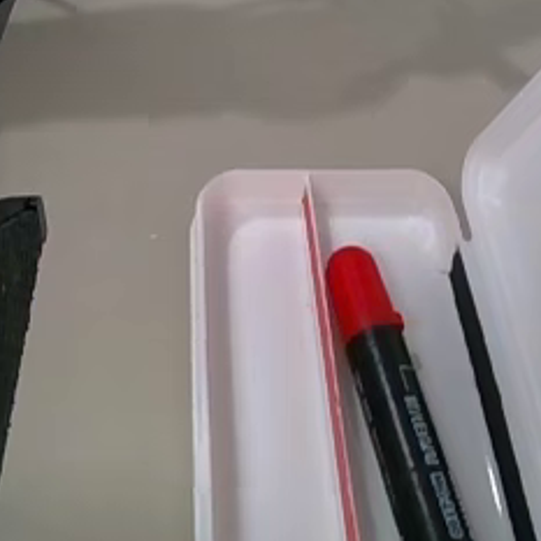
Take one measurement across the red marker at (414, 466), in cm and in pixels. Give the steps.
True span ≈ 1.8 cm
Edge pixels: (382, 477), (444, 457)
Apparent span = sqrt((444 - 382)^2 + (477 - 457)^2) = 65 px
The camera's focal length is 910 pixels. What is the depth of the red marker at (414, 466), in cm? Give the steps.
Distance = focal length * true span / apparent span = 910 * 1.8 / 65 = 25.2 cm
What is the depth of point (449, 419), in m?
0.27
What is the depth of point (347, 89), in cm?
36.2
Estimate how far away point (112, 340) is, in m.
0.28
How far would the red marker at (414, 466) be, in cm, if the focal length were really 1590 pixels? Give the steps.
Distance = focal length * true span / apparent span = 1590 * 1.8 / 65 = 44.0 cm
